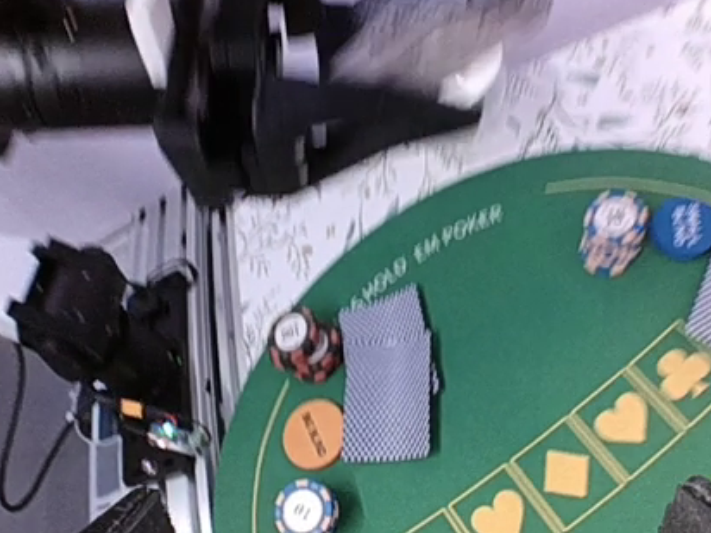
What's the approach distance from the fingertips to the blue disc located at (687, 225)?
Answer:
Estimated 26.9 cm.
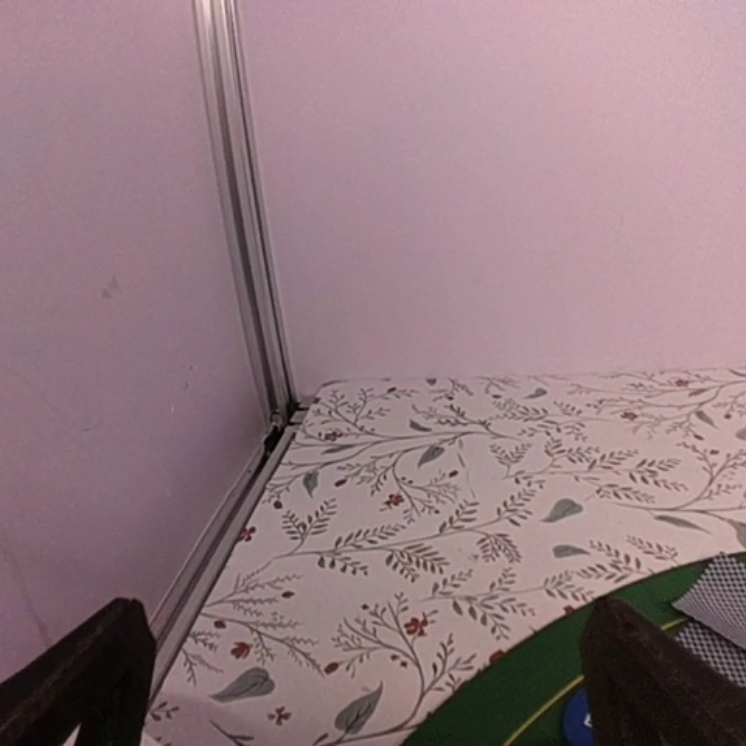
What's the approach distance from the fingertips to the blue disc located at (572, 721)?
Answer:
Estimated 3.9 cm.
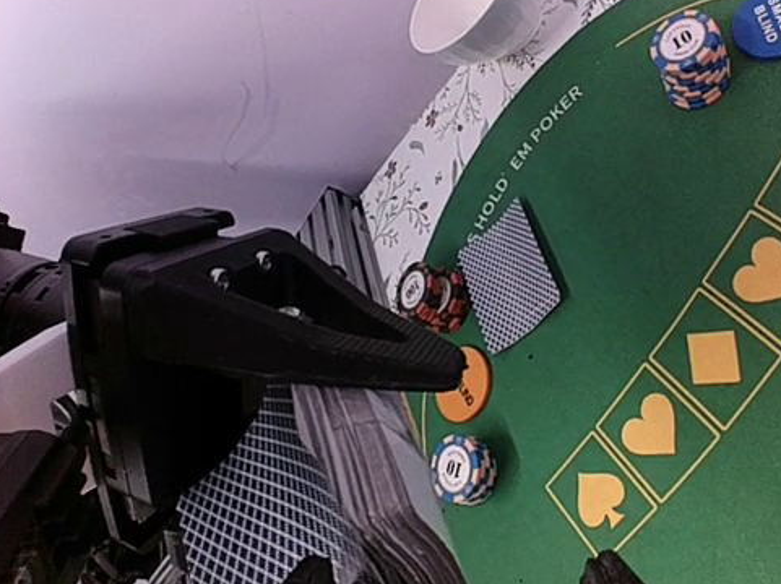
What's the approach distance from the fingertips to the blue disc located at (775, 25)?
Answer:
Estimated 20.7 cm.
